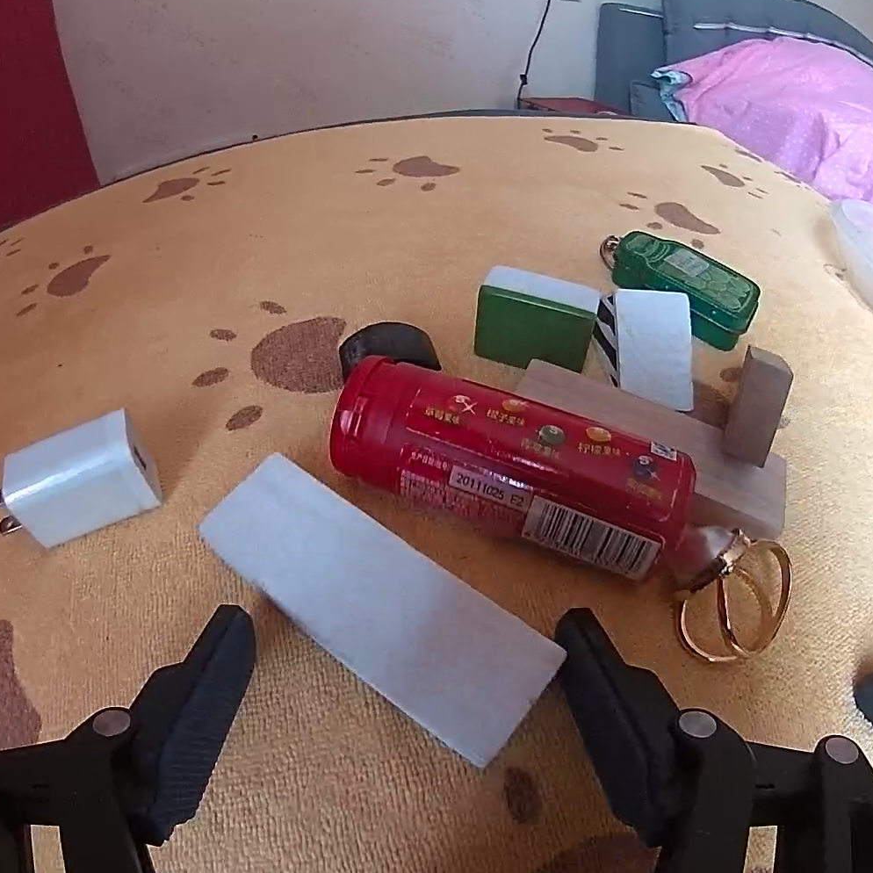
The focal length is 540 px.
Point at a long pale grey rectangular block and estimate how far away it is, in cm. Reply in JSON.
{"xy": [451, 659], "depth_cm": 10.9}
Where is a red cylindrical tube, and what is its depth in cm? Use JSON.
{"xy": [602, 496], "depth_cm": 11.9}
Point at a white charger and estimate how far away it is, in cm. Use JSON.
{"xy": [90, 476], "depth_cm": 13.0}
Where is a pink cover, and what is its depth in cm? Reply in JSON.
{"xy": [778, 104], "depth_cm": 86.8}
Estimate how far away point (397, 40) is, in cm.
114.6
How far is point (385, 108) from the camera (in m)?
1.29
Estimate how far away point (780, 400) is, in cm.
11.5
